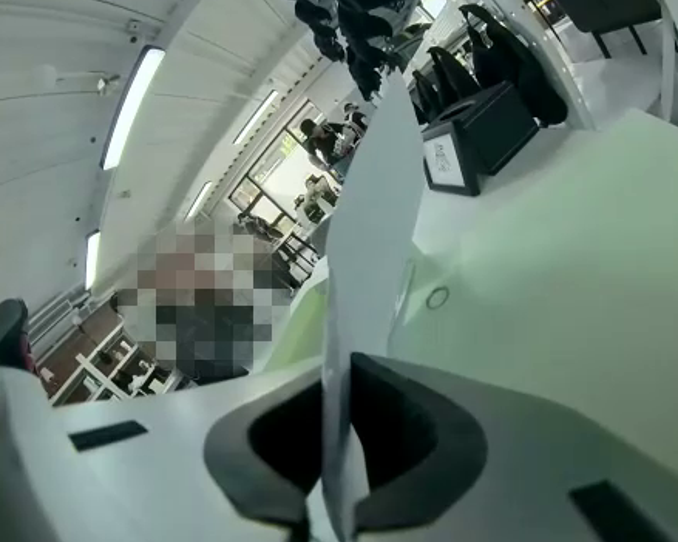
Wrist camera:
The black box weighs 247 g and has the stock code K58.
1. How far back from the lens is point x=172, y=108, in millimetres? No need to be exact.
2021 millimetres
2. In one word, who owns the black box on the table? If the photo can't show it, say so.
Unknown
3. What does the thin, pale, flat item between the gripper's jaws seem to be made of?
Paper or thin card
4. Estimate the distance between the camera and point x=462, y=119. Measure in millimetres. No need to be exact.
255 millimetres
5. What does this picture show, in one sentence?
A gripper's view of a bright indoor workspace, tilted at an angle, with a thin pale sheet between the jaws, a pale tabletop and people in the background.
6. Which is farther away in this picture, point x=508, y=376 or point x=229, y=39?
point x=229, y=39
7. What depth would a depth sensor at the camera report for the point at x=488, y=135, in millimetres? No need to be exact.
260 millimetres
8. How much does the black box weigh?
247 g
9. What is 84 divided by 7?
84 divided by 7 is 12.
